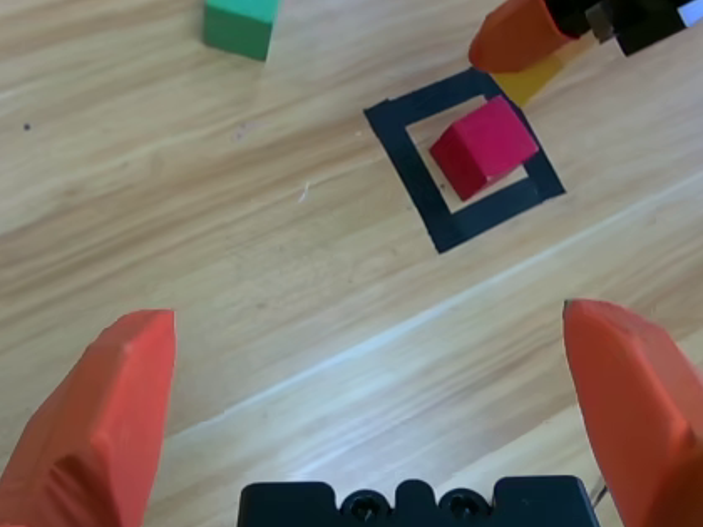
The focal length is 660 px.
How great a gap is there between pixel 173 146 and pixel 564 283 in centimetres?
25.6

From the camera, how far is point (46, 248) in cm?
35.6

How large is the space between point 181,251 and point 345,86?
14.9 cm

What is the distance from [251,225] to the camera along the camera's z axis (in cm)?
38.5

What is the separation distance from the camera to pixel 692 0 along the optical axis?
0.255 meters

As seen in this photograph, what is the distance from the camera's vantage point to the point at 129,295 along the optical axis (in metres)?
0.360

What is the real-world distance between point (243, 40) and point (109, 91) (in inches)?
3.32

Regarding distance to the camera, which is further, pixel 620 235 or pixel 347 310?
pixel 620 235

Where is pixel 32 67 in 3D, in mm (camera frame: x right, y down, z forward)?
(-185, -114, 380)

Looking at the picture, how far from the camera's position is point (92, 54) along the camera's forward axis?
39.0cm

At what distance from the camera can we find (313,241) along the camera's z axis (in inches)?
15.42

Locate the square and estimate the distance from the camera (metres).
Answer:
(400,164), 0.417 metres

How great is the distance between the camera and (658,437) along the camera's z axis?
0.329ft

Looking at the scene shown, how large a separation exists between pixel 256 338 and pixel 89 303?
9.3 centimetres

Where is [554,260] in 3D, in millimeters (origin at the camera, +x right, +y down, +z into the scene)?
(129, -2, 425)

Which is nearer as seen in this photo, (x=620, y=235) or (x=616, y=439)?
(x=616, y=439)

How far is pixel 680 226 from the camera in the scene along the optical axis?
45.3cm

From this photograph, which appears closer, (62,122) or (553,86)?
(62,122)
